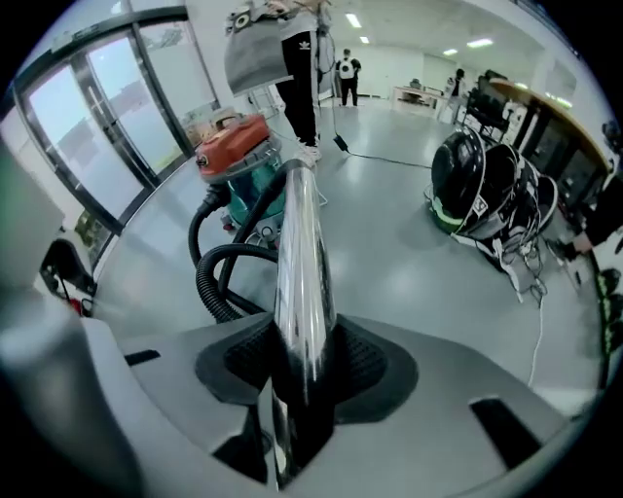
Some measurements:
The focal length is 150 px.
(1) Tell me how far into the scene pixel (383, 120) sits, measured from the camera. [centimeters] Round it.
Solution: 159 cm or so.
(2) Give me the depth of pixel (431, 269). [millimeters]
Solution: 470 mm from the camera.
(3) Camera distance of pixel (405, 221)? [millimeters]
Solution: Looks like 611 mm.
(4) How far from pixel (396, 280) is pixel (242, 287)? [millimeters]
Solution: 595 mm
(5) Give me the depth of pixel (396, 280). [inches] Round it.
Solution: I'd say 19 in.
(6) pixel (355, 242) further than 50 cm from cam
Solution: Yes.
